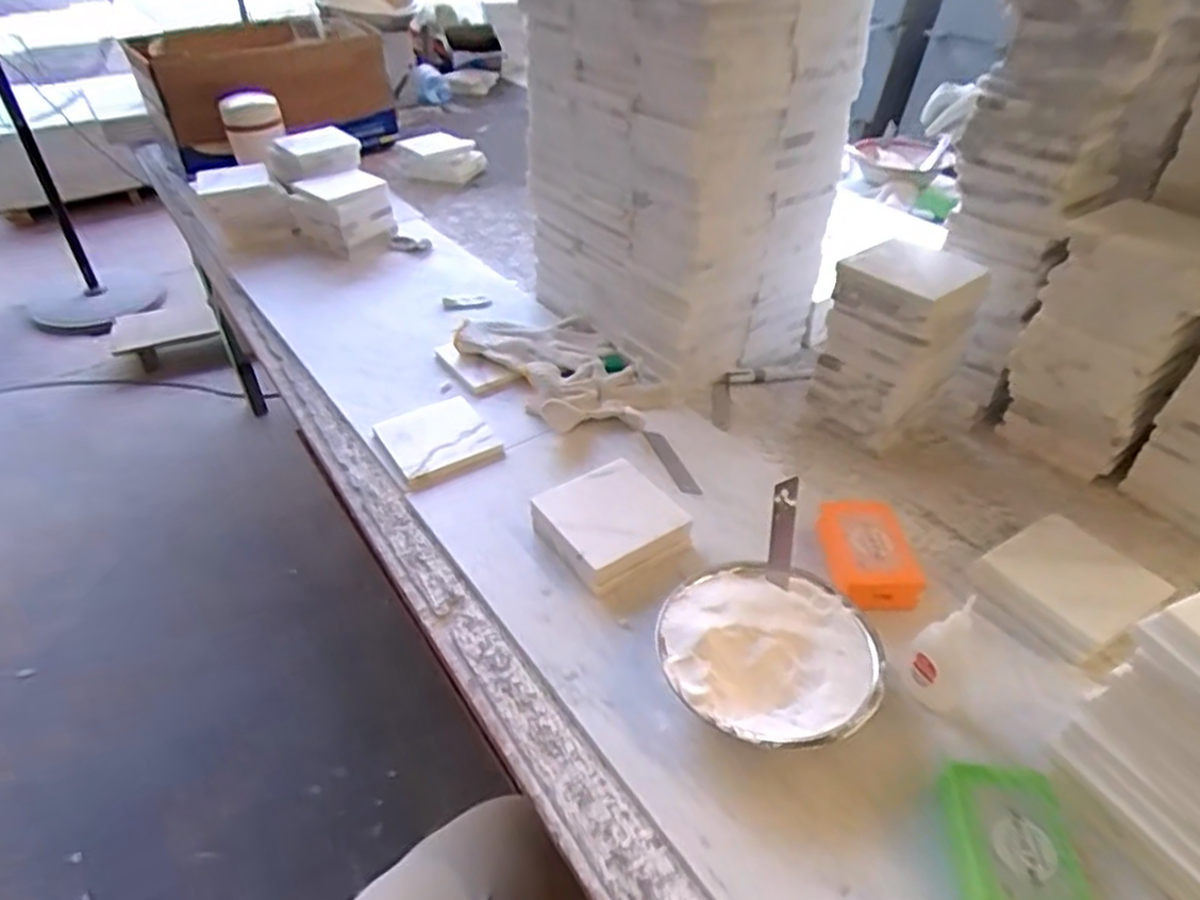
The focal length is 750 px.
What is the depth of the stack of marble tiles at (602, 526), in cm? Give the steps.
Endpoints: (555, 552), (665, 492)
True size: about 10.8 cm
Size in the image = sqrt((665 - 555)^2 + (552 - 492)^2) = 125 px
Distance = focal length * true size / size in the image = 750 * 10.8 / 125 = 64.8 cm
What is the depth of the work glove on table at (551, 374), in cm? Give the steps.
Endpoints: (457, 329), (644, 427)
True size: about 23.7 cm
Size in the image = sqrt((644 - 457)^2 + (427 - 329)^2) = 211 px
Distance = focal length * true size / size in the image = 750 * 23.7 / 211 = 84.2 cm
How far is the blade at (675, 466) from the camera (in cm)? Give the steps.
Endpoints: (650, 430), (694, 495)
True size: about 7.9 cm
Size in the image = sqrt((694 - 650)^2 + (495 - 430)^2) = 78 px
Distance = focal length * true size / size in the image = 750 * 7.9 / 78 = 76.0 cm
